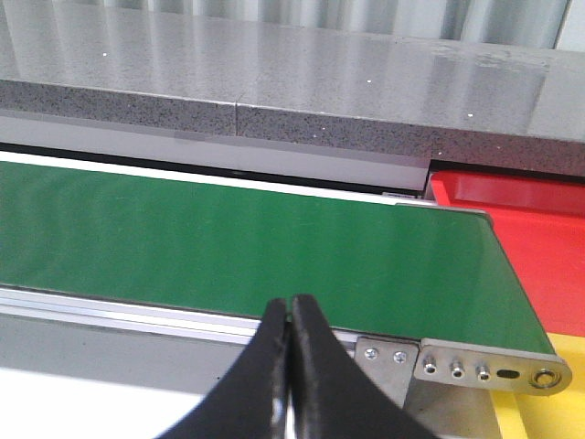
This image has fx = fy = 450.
Q1. Say the depth of the surface at (111, 247).
(A) 14.7 cm (B) 30.4 cm
A1. (B)

Q2. I want to know how far the surface at (165, 112) is from the camera.
(A) 51.2 cm (B) 32.4 cm (C) 80.8 cm
A2. (A)

Q3. Report the depth value at the surface at (348, 323).
(A) 25.5 cm (B) 15.3 cm (C) 9.1 cm
A3. (A)

Q4. which is nearer, the surface at (552, 420) or the surface at (90, 74)
(A) the surface at (552, 420) (B) the surface at (90, 74)
A4. (A)

Q5. Estimate how far from the lens the surface at (326, 159) is.
(A) 31.7 cm (B) 53.1 cm
A5. (B)

